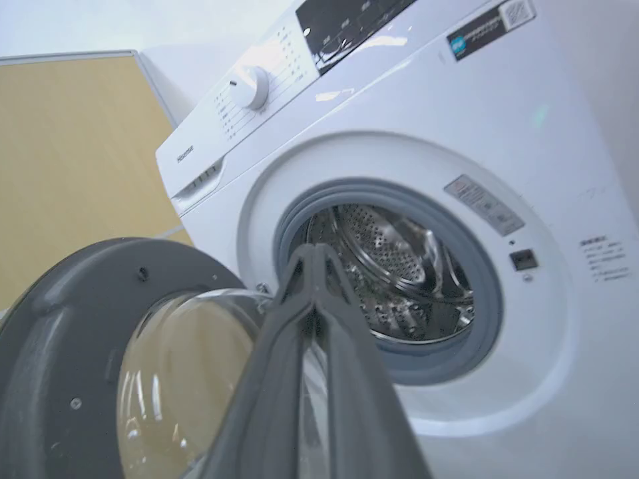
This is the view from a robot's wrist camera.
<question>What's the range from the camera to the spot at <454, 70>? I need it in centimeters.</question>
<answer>Looks like 30.2 centimeters.</answer>
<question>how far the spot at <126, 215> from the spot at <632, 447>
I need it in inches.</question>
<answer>That's roughly 50.0 inches.</answer>
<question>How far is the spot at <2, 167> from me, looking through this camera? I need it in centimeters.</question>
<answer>About 84.8 centimeters from the camera.</answer>
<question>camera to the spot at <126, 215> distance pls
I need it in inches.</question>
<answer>The camera is 42.2 inches from the spot at <126, 215>.</answer>
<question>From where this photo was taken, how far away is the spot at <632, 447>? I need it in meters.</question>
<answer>Maybe 0.358 meters.</answer>
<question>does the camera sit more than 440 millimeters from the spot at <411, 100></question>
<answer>No</answer>
